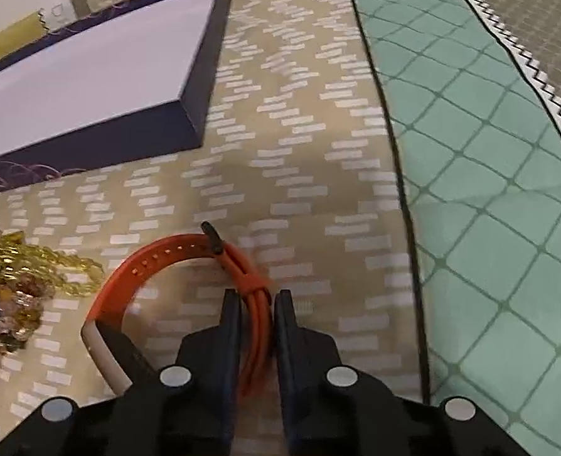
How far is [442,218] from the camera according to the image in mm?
135

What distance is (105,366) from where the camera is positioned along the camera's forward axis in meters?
0.106

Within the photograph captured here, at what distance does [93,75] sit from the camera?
0.268 meters

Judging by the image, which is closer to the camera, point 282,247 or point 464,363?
point 464,363

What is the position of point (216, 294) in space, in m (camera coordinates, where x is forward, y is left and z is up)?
(0.142, 0.024, -0.025)

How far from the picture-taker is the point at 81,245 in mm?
173

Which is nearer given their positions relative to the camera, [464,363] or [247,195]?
[464,363]

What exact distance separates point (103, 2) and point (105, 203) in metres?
0.299

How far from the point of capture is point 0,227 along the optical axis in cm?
20.0

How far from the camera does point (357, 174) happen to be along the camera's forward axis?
0.516 feet

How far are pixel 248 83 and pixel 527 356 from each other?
0.195m

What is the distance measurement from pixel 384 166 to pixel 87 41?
0.309 metres

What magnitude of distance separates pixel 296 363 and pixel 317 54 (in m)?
0.184

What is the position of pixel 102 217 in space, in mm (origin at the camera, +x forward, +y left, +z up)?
(180, 89, 4)

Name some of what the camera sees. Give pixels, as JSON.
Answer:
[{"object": "orange watch band", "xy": [151, 269]}]

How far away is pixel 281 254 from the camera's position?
0.473 feet

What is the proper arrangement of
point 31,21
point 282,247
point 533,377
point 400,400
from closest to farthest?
1. point 400,400
2. point 533,377
3. point 282,247
4. point 31,21

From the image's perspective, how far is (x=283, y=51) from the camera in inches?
8.73
